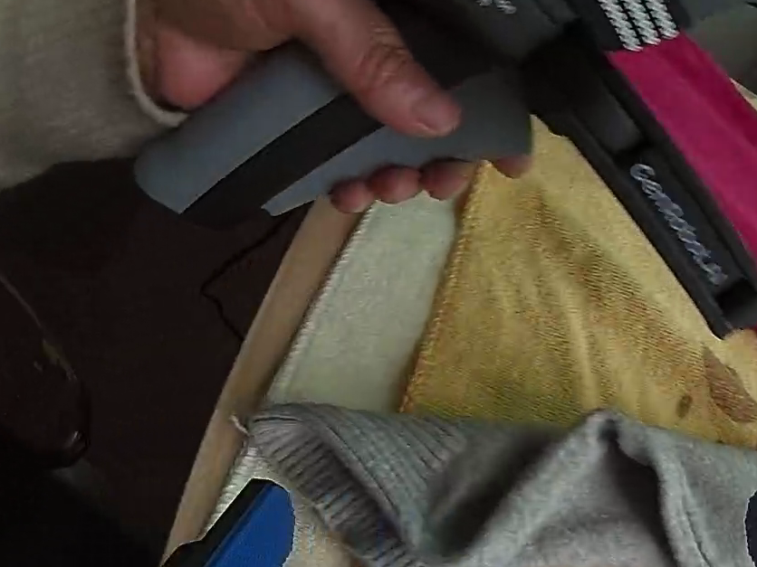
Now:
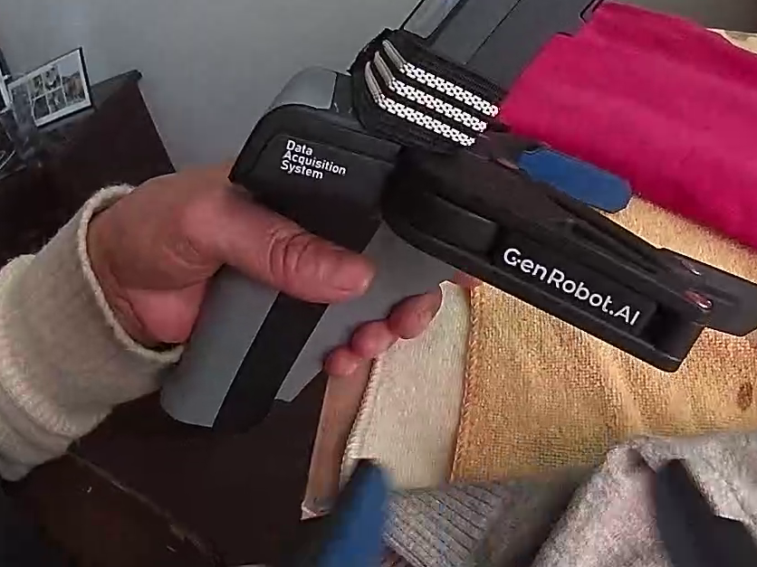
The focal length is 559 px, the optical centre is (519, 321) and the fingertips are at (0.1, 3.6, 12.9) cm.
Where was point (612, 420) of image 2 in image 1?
[569, 385]
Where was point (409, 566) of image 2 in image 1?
[362, 486]
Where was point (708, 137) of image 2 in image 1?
[710, 166]
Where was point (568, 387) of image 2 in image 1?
[535, 338]
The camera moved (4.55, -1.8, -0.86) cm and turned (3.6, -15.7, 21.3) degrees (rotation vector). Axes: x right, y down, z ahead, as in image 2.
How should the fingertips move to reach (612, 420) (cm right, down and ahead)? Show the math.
Same point in image 1: (569, 385)
Lens distortion: small
Corrected for the turn = (569, 385) rotated by (-3.6, 15.7, -21.3) degrees = (758, 372)
Disparity in x = 758 − 612 = 146 px
Pixels from centre = 758 − 519 = 239 px
Depth = (focal length × move right − pixels from centre × move ahead) / disparity = (559 × 4.55 − 239 × (-0.86)) / 146 = (2543.45 − (-205.54)) / 146 = 2748.99 / 146 = 18.8 cm
Right of the camera = (x − centre x) × depth / focal length = (612 − 519) × 18.8 / 559 = 3.1 cm
Down from the camera = (y − centre y) × depth / focal length = (420 − 321) × 18.8 / 559 = 3.3 cm
From the fingertips = (right, down, depth) − fingertips = (3.1, 3.3, 18.8) − (0.1, 3.6, 12.9) = (3.0, -0.3, 5.9) cm
Would the fingertips close on that exact spot? no
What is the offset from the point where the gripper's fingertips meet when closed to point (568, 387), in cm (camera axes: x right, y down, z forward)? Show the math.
Same point in image 1: (535, 338)
Lens distortion: small
Corrected for the turn = (535, 338) rotated by (-3.6, 15.7, -21.3) degrees = (702, 338)
Disparity in x = 702 − 568 = 134 px
Pixels from centre = 702 − 519 = 183 px
Depth = (focal length × move right − pixels from centre × move ahead) / disparity = (559 × 4.55 − 183 × (-0.86)) / 134 = (2543.45 − (-157.38)) / 134 = 2700.83 / 134 = 20.2 cm
Right of the camera = (x − centre x) × depth / focal length = (568 − 519) × 20.2 / 559 = 1.8 cm
Down from the camera = (y − centre y) × depth / focal length = (387 − 321) × 20.2 / 559 = 2.4 cm
From the fingertips = (right, down, depth) − fingertips = (1.8, 2.4, 20.2) − (0.1, 3.6, 12.9) = (1.7, -1.2, 7.3) cm
Would the fingertips close on that exact spot? no
